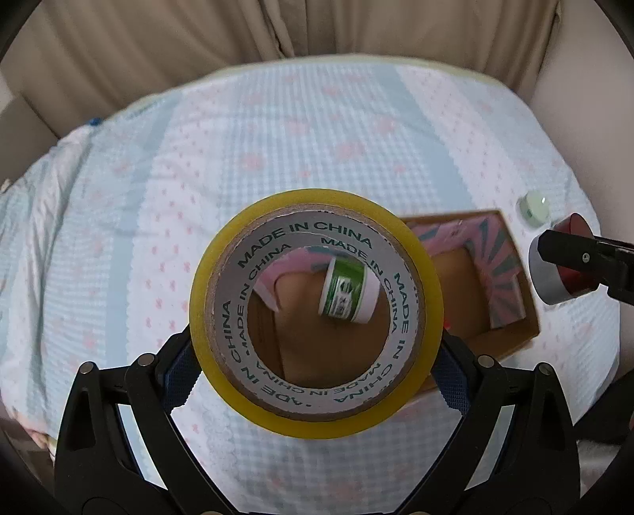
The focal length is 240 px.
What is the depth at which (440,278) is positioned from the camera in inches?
12.16

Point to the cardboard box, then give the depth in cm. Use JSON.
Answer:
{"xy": [515, 317], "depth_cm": 21.8}

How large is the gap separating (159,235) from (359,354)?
1.180 ft

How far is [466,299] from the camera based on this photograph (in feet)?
0.97

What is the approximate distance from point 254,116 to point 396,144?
295mm

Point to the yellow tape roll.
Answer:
(316, 307)

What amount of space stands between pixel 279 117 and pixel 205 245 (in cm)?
29.5

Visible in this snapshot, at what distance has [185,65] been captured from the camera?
1.781 ft

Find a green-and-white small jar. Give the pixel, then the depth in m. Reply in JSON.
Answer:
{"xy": [349, 293], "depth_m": 0.243}

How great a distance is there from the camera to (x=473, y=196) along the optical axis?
363 mm

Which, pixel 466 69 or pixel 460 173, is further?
pixel 466 69

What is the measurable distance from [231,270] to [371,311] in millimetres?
189

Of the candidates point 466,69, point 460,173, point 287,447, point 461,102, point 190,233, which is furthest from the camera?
point 466,69

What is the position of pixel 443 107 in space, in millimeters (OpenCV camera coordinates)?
(299, -319, 458)

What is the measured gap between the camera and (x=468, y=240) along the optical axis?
0.30 meters

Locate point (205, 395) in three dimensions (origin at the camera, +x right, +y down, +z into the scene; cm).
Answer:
(-14.9, 20.3, 25.3)

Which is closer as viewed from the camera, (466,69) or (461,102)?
(461,102)

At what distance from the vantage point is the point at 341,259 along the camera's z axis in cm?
26.4

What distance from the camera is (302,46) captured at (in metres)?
0.64

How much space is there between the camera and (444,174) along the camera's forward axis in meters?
0.38
